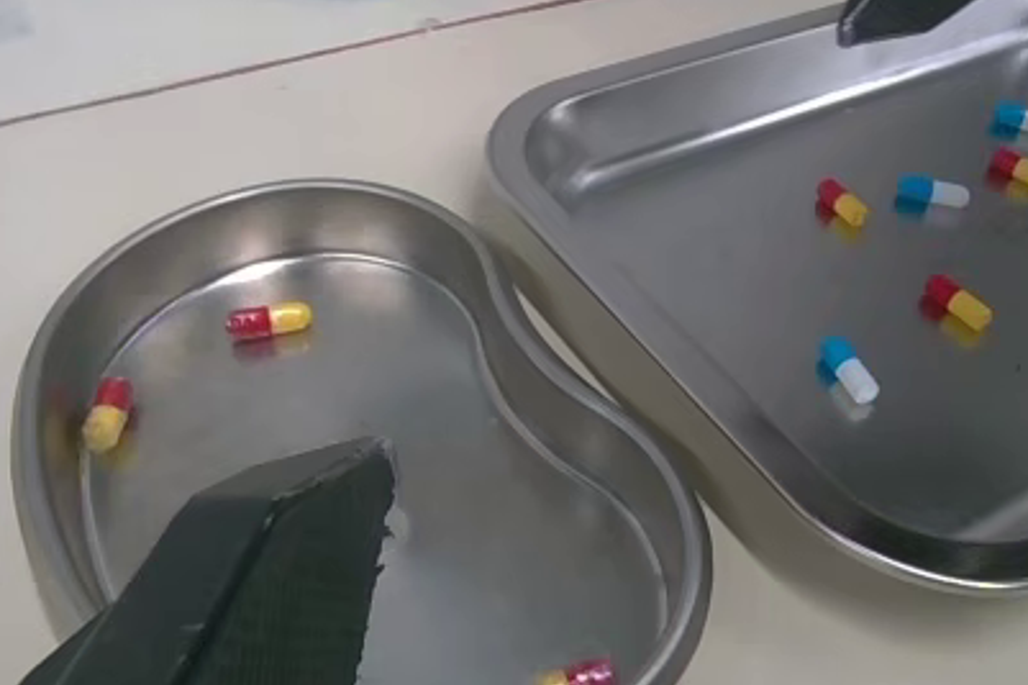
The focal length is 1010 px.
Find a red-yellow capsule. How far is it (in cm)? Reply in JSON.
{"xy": [267, 319], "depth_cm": 25.6}
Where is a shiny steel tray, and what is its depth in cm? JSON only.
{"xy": [670, 242], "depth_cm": 30.0}
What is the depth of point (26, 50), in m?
0.34
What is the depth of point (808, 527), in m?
0.21
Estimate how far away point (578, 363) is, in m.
0.26
